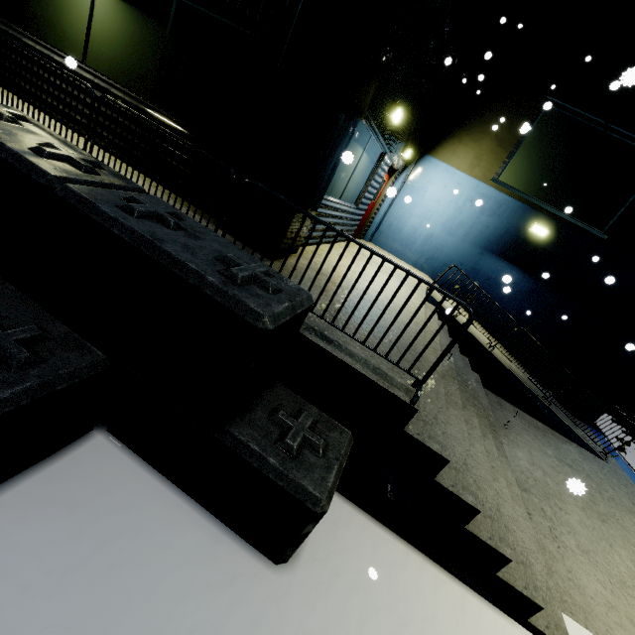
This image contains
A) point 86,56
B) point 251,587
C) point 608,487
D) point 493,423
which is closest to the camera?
point 251,587

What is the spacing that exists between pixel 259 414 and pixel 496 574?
279 centimetres

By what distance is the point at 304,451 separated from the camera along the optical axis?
261 centimetres

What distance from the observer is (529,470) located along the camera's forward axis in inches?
241

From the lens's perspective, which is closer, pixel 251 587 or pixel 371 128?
pixel 251 587

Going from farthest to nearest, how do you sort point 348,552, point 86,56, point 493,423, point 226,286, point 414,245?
point 414,245
point 493,423
point 86,56
point 348,552
point 226,286

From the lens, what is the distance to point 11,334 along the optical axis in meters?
2.20

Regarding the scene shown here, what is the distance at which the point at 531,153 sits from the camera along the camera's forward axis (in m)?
10.2

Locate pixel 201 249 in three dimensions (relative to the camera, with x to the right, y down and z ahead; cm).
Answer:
(-92, -54, 253)

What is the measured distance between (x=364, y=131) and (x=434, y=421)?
540 centimetres

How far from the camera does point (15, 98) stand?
555 cm

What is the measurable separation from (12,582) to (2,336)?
148 centimetres

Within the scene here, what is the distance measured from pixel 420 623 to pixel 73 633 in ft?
8.37

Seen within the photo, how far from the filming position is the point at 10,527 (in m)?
2.02

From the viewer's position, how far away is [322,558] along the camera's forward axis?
9.11 ft

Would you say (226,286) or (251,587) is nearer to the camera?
(226,286)

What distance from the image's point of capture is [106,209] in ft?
7.61

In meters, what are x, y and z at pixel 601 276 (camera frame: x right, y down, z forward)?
(9.25, -1.34, 10.33)

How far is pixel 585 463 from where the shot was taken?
7.73 meters

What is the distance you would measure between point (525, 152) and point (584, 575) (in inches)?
437

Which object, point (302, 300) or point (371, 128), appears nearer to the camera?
point (302, 300)

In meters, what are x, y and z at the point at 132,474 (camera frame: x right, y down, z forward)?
(-1.53, 1.30, 2.62)

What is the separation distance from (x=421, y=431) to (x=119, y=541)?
2.61 meters
